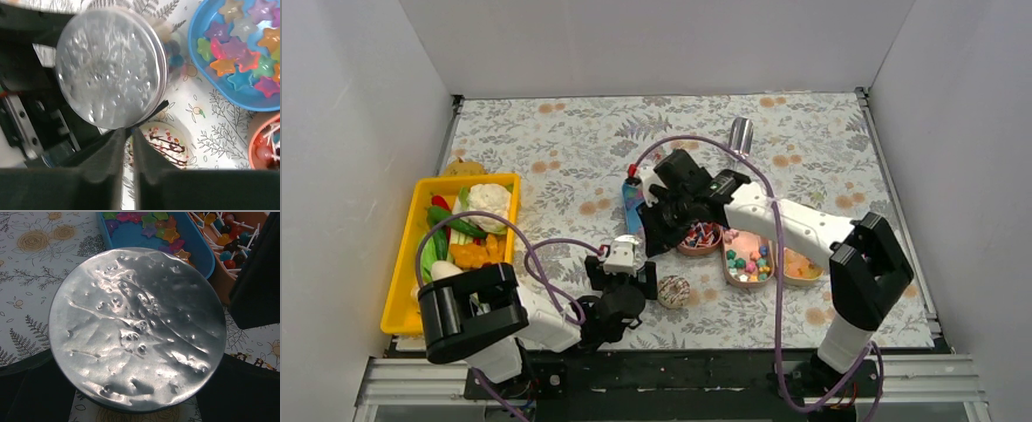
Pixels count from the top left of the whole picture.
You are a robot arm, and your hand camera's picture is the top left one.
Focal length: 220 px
i need the depth for point <232, 141>
No need to be exact. ~23 centimeters
What's the distance to point <224, 29> from the camera position? No need to be exact. ~20 centimeters
From this vantage point, how far off is point <191, 77>? No need to be exact. ~23 centimeters
How far does point <137, 124> lie from the point of view of this shot? No need to be exact. ~18 centimeters
What's the camera's distance to point <39, 50>? No need to be exact. ~29 centimeters
Estimate how far from the lens point <248, 107> is. No need to be exact. ~17 centimeters
Under 12 centimeters from the camera, point <196, 127>? True or false? false
